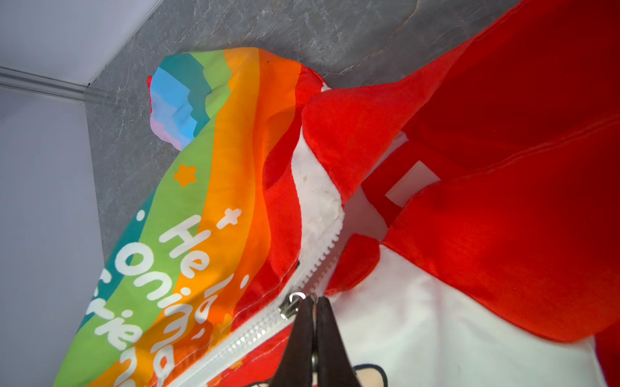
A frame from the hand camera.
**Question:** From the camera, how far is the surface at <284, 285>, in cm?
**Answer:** 11.1 cm.

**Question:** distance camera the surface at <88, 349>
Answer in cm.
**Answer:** 16.3 cm.

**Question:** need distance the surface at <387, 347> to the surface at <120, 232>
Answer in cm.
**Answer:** 57.8 cm.

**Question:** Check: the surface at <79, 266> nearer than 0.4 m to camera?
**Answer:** No.

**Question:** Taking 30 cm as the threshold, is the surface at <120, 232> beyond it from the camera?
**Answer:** Yes.

